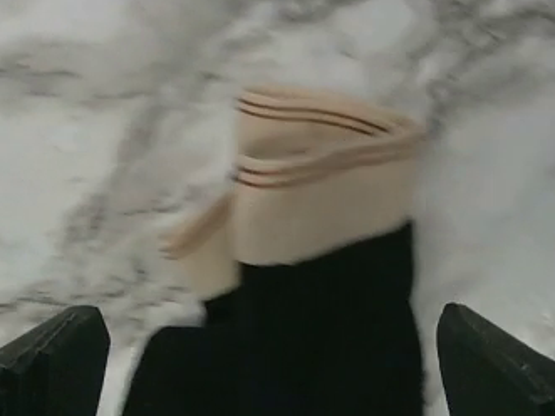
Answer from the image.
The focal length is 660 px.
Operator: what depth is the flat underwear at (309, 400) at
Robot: 22.4 cm
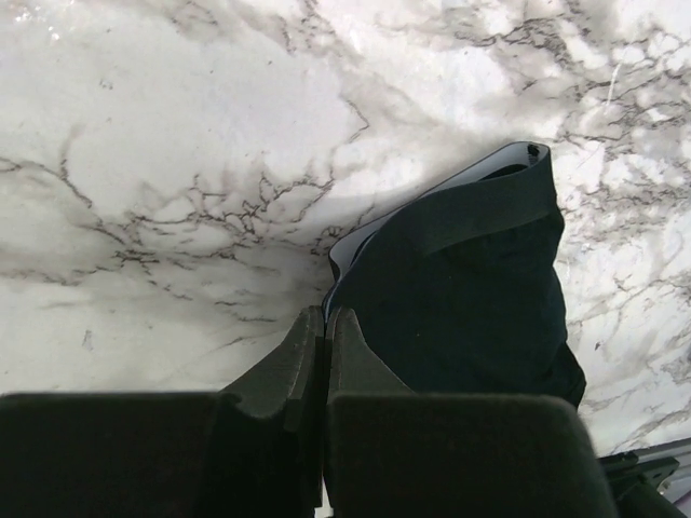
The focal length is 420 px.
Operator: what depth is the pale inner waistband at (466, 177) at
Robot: 20.1 cm
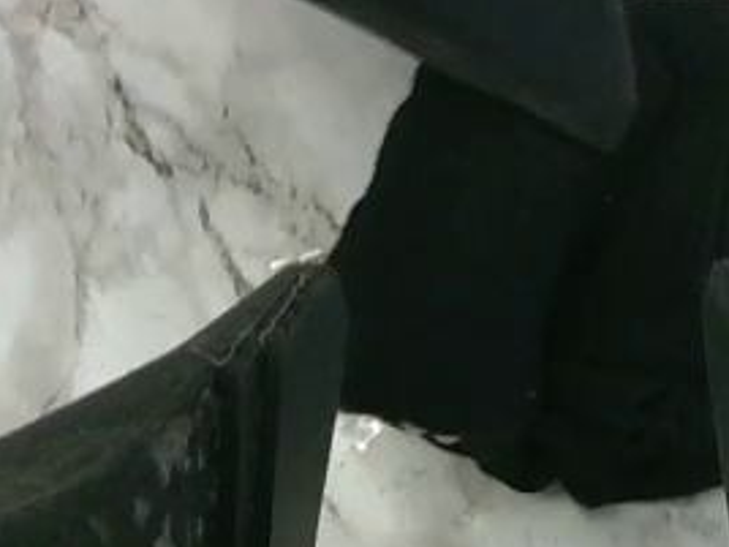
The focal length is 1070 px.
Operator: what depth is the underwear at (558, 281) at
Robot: 19.6 cm
